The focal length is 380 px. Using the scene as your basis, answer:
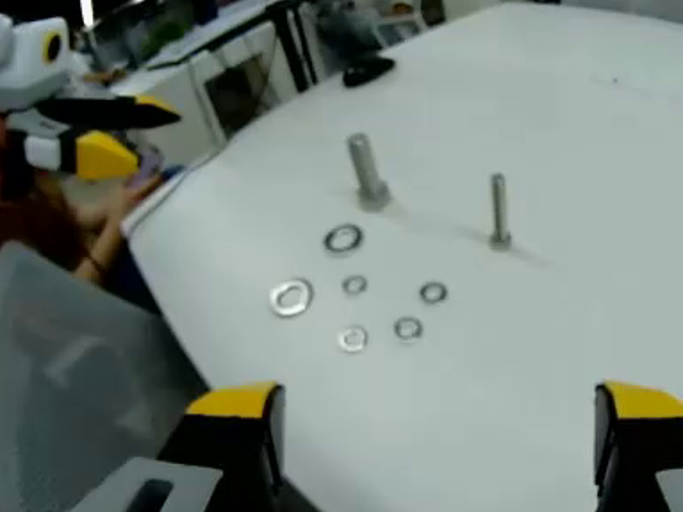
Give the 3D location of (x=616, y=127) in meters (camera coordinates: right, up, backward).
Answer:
(0.297, 0.140, -0.319)

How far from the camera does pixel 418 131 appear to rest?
16.60 inches

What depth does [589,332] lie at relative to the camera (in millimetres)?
190

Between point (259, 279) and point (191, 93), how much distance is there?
6.132 ft

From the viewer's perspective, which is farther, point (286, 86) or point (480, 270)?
point (286, 86)

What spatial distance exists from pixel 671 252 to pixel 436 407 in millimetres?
203

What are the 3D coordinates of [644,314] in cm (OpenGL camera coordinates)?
(18.5, -4.2, -18.0)

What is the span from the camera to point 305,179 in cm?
41.7

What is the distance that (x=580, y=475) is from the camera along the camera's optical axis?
139mm

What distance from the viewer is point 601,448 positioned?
0.074 meters

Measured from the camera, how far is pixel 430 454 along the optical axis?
0.590ft

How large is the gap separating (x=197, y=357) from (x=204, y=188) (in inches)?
10.93

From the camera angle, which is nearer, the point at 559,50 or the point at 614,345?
the point at 614,345

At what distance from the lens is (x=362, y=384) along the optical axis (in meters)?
0.225

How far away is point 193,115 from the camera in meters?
1.886

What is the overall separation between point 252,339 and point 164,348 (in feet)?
0.413

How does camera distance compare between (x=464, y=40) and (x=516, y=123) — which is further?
(x=464, y=40)
